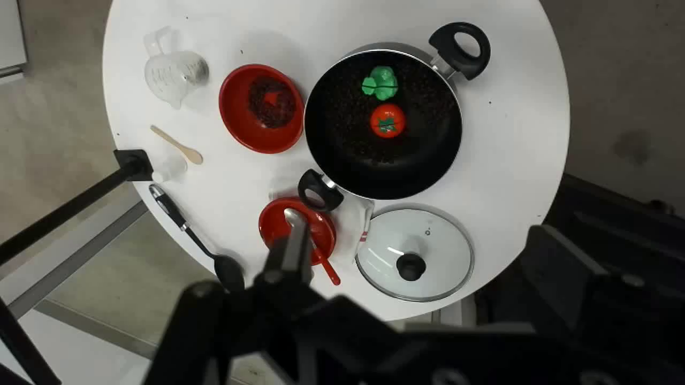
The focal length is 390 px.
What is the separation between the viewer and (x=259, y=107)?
0.74 m

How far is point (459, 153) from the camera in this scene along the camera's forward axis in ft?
2.21

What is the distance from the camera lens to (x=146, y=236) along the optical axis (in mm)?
1934

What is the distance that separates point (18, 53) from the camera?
1600mm

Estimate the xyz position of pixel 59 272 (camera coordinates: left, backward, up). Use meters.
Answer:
(0.764, -1.061, -0.217)

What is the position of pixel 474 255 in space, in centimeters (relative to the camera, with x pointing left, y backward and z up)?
(-25.4, -75.4, -12.1)

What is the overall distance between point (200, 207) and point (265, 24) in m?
0.46

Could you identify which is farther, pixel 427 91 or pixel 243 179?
pixel 243 179

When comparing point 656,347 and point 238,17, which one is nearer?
point 656,347

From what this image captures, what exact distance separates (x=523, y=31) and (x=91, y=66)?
1644 millimetres

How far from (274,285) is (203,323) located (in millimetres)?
22

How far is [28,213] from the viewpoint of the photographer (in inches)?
85.01

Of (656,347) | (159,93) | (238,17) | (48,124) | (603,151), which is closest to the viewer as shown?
(656,347)

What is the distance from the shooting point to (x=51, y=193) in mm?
2024

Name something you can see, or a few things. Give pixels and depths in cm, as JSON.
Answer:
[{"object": "pot", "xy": [386, 170], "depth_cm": 70.6}, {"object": "bowl", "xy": [236, 115], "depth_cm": 72.5}, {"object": "worktop", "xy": [503, 176], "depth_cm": 67.0}]

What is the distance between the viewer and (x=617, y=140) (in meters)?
1.21

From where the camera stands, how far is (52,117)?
175.9cm

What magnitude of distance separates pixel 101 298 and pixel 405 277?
2.20m
